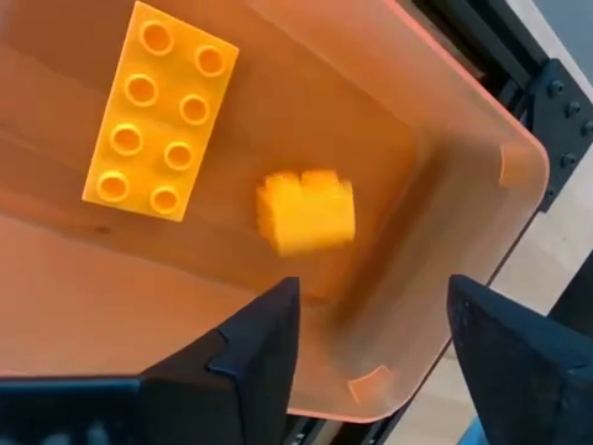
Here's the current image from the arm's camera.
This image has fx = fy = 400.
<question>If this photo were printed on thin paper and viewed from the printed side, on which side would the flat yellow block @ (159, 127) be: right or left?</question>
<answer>Left</answer>
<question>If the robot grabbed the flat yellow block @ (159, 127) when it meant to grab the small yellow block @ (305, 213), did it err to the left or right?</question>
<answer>Left</answer>
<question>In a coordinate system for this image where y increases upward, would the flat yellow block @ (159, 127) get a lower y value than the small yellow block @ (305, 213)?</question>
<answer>No</answer>
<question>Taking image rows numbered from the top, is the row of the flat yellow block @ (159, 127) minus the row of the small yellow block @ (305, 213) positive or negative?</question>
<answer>Negative</answer>
